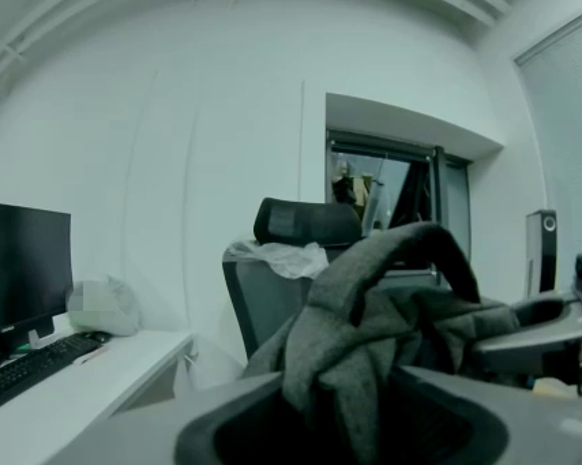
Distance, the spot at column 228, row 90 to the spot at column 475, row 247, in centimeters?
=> Somewhere around 174.7 centimeters.
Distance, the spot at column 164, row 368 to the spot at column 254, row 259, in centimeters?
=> Somewhere around 43.7 centimeters.
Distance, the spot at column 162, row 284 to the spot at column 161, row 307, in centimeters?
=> Somewhere around 9.8 centimeters.
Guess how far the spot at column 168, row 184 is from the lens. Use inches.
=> Approximately 33.2 inches.
